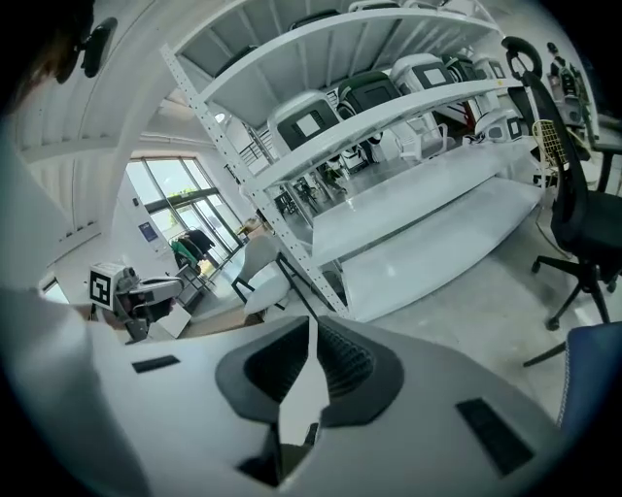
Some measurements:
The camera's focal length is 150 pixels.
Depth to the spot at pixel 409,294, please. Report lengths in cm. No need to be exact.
About 68 centimetres
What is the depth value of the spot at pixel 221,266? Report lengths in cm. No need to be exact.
About 352 centimetres
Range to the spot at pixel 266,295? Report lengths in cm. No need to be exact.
About 111 centimetres
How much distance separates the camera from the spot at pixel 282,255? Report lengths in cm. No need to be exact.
About 106 centimetres
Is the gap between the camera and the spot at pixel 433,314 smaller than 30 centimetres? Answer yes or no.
No
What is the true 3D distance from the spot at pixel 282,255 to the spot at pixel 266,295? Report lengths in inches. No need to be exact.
About 14 inches
